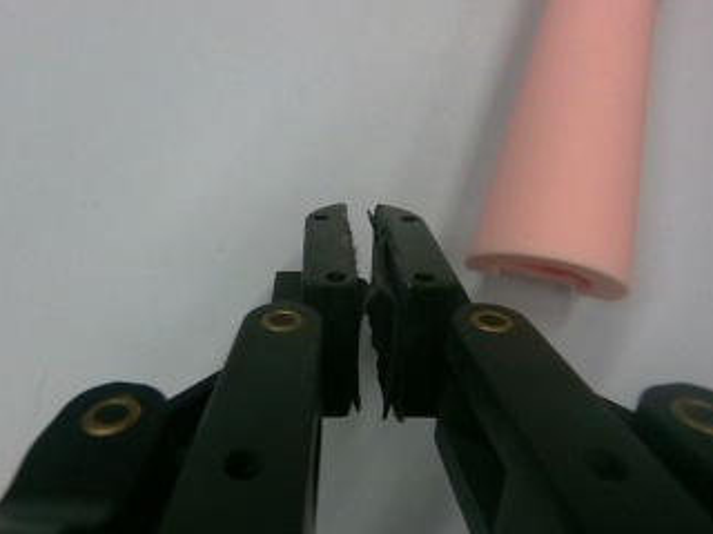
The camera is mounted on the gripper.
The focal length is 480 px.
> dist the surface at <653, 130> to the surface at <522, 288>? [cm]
about 5.3 cm
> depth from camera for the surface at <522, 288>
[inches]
about 5.0 in
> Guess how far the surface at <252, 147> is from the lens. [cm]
about 14.0 cm
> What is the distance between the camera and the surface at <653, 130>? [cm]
about 12.8 cm
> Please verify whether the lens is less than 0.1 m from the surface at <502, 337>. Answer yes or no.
yes
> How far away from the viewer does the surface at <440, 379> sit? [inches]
about 3.3 in
